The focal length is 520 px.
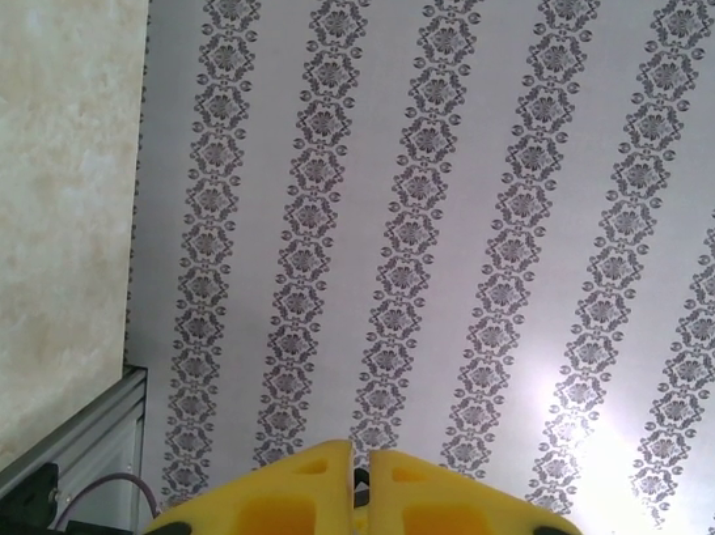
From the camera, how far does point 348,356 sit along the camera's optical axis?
0.716 metres

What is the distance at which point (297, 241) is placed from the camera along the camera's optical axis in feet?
2.259

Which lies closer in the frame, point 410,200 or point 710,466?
point 410,200

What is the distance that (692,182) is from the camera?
0.643 meters

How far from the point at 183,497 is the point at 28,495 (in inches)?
13.19

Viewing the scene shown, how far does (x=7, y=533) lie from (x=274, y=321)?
37.2 cm

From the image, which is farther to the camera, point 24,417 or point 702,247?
point 702,247

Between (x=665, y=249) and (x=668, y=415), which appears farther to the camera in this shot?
(x=668, y=415)

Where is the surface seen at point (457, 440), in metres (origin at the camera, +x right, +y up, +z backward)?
(0.144, -0.249, -0.734)

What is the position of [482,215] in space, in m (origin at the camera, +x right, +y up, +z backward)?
(0.162, 0.067, -0.669)

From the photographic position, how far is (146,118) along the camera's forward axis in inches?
26.27

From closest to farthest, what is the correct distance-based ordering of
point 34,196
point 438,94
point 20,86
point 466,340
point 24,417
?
point 20,86 < point 34,196 < point 24,417 < point 438,94 < point 466,340

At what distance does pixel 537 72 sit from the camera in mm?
632

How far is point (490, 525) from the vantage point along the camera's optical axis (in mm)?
64

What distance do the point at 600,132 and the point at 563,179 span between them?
0.231ft

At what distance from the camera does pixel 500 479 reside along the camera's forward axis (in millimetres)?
744

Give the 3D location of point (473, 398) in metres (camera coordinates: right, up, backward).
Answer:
(0.163, -0.184, -0.718)

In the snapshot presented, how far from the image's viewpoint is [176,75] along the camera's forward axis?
25.81 inches

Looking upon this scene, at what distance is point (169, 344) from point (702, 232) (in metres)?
0.727

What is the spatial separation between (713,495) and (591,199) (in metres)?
0.473

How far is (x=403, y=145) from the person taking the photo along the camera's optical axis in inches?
25.94

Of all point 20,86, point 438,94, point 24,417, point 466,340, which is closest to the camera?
point 20,86

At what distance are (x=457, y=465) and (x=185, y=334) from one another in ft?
1.426
